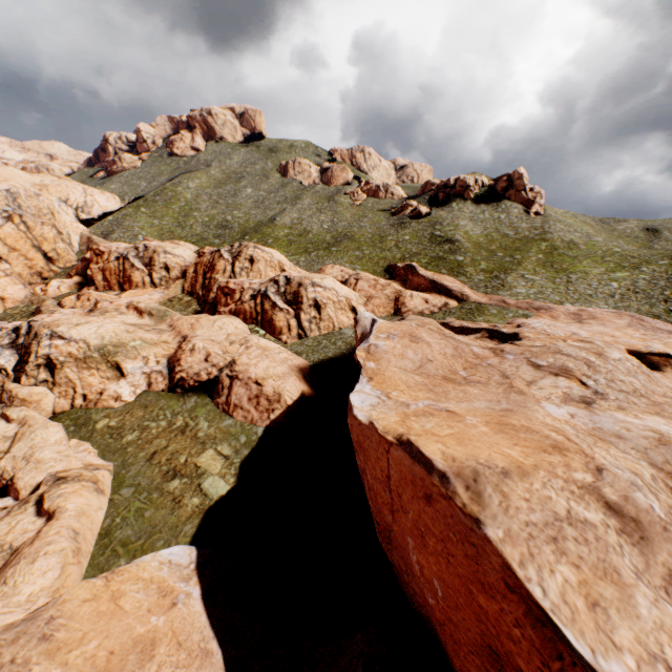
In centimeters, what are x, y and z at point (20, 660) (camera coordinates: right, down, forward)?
(-999, 1029, 1064)

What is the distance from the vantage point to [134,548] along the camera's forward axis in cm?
1908

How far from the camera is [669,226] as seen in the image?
225 feet

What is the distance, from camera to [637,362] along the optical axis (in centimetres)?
2295

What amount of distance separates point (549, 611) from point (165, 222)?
91.2 metres

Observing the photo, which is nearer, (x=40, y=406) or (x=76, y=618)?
(x=76, y=618)

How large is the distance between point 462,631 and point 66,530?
1810 cm

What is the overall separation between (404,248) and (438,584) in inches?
2270

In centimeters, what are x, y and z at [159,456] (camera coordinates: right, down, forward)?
(-1319, 896, 2505)

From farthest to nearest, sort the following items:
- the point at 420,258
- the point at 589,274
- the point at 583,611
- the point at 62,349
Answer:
1. the point at 420,258
2. the point at 589,274
3. the point at 62,349
4. the point at 583,611

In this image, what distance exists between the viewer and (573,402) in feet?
59.6

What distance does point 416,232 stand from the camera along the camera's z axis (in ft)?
223

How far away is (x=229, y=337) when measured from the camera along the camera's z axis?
3506 centimetres

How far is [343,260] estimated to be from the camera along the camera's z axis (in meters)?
59.4

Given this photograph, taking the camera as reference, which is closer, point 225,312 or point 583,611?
point 583,611

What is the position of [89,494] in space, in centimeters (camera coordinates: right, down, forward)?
(-1479, 949, 2019)

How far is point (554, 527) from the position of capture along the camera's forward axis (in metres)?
9.68

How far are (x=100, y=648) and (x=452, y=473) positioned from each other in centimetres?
1350

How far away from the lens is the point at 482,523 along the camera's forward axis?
30.8 ft

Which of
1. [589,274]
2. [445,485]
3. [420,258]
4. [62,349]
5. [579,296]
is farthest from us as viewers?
[420,258]

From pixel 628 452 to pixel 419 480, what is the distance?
1032cm

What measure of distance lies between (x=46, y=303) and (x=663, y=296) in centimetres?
8153

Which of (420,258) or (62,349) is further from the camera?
(420,258)
